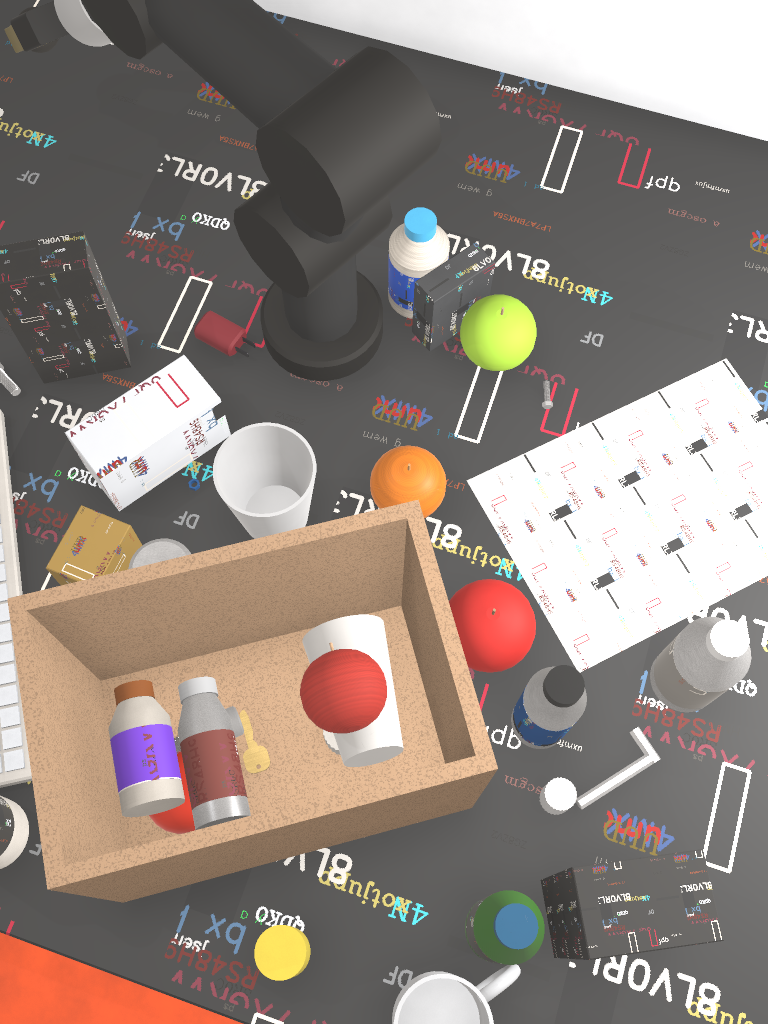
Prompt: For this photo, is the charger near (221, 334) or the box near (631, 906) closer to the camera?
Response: the box

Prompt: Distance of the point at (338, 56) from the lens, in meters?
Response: 1.232 m

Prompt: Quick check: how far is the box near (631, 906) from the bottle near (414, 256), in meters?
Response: 0.596 m

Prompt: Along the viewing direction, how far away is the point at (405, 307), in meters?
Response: 1.088 m

